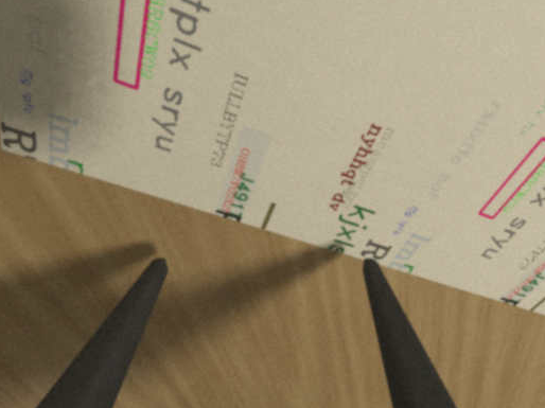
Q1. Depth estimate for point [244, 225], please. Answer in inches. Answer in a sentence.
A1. Point [244, 225] has a depth from the camera of 5.0 inches.

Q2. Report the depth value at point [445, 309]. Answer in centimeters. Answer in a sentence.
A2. Along the camera's viewing axis, point [445, 309] is 14.6 centimeters out.

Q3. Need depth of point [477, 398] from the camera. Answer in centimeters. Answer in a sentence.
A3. Point [477, 398] lies at roughly 18.6 centimeters from the camera.

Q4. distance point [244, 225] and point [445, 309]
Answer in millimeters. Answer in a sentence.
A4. The vector from point [244, 225] to point [445, 309] has a length of 100 millimeters.

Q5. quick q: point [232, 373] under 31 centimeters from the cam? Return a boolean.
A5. True

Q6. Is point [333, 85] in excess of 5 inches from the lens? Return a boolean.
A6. False

